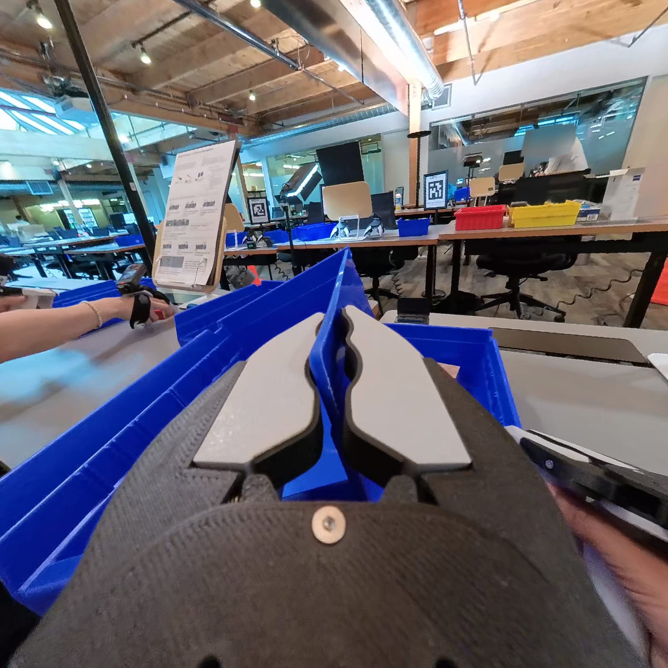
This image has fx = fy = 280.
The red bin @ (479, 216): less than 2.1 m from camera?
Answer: yes
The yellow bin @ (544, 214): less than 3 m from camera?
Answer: yes
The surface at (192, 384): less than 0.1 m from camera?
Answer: no
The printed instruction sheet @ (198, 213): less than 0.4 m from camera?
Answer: no
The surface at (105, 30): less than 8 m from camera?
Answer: yes
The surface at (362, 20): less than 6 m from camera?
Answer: yes
